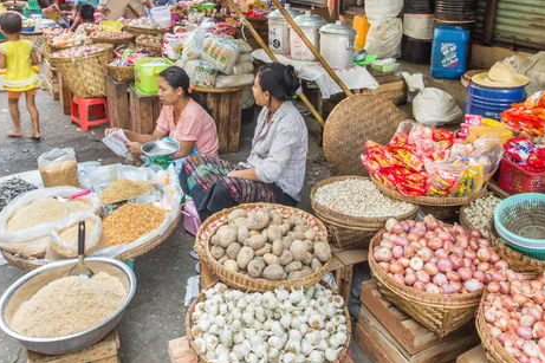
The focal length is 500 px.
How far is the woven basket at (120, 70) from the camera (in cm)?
531.2
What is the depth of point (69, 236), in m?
2.84
